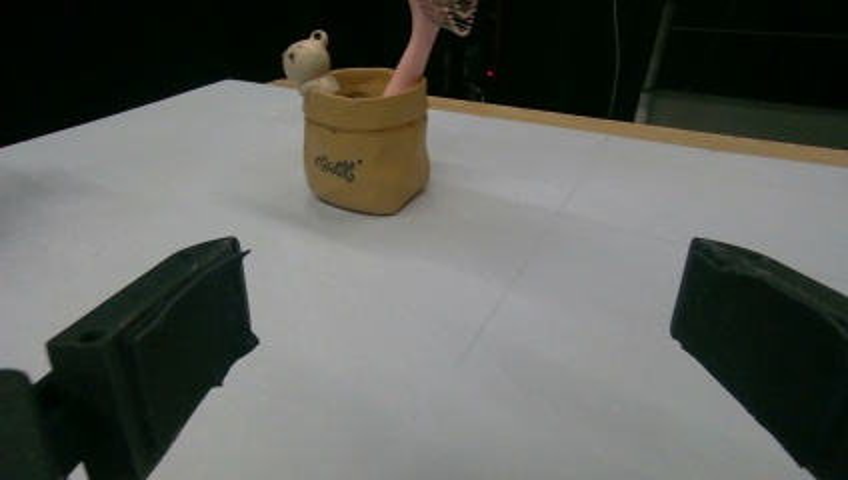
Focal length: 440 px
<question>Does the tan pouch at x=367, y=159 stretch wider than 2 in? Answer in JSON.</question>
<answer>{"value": true}</answer>
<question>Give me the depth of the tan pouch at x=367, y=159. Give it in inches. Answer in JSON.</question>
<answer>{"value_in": 10}</answer>
